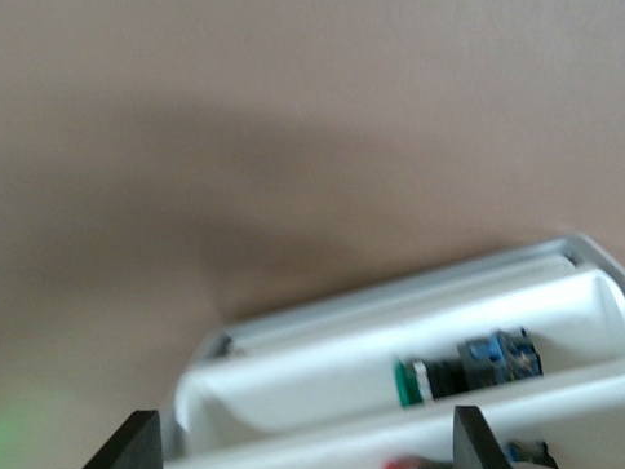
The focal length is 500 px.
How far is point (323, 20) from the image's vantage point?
31.2 cm

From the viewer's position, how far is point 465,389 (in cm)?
26.2

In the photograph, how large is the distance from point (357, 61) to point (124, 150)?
0.580ft

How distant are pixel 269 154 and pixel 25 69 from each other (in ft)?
0.585

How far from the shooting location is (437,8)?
0.299 m

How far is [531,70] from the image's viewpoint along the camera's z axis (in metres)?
0.303

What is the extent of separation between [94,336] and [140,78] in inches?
8.70

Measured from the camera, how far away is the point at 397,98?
0.322 metres

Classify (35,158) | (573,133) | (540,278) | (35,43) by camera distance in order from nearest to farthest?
(540,278) → (573,133) → (35,43) → (35,158)

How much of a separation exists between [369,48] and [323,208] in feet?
0.368

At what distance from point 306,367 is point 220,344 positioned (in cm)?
10.3

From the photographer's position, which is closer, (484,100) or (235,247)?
(484,100)

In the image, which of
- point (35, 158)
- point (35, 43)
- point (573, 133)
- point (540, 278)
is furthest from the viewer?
point (35, 158)

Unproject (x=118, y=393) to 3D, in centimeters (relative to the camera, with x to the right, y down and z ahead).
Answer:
(-17.1, 14.0, 45.0)

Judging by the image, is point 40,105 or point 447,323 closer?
point 447,323

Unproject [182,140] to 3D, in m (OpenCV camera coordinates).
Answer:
(-0.091, -0.066, 0.355)

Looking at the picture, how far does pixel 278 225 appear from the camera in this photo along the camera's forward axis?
0.368 m

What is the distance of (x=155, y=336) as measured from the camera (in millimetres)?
421

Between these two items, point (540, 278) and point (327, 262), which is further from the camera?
point (327, 262)

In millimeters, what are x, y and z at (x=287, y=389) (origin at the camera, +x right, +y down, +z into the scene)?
(-15, 95, 309)

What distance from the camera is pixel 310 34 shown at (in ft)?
1.036

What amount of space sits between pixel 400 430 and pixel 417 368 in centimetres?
5.5

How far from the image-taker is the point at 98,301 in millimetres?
417
